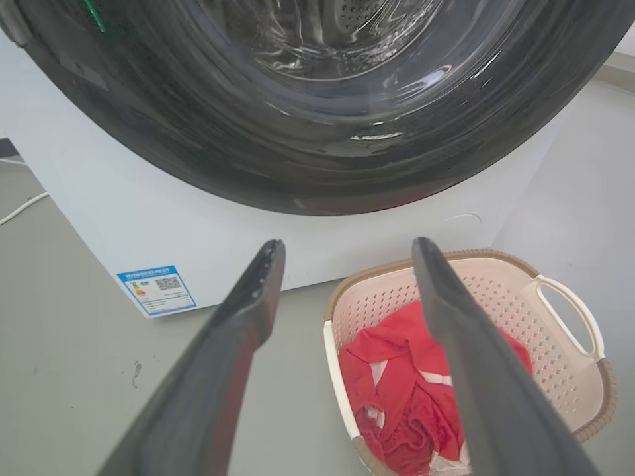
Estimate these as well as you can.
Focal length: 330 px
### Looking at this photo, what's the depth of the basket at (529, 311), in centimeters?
Relative to the camera, the basket at (529, 311) sits at a depth of 42.5 cm.

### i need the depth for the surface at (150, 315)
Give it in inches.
The depth of the surface at (150, 315) is 21.0 in.

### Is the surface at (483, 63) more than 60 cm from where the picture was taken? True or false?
False

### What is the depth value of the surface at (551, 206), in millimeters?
The camera is separated from the surface at (551, 206) by 719 mm.

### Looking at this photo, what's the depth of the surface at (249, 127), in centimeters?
The surface at (249, 127) appears at a camera distance of 30.4 cm.

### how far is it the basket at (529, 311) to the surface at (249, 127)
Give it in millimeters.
The segment joining the basket at (529, 311) and the surface at (249, 127) has a length of 431 mm.

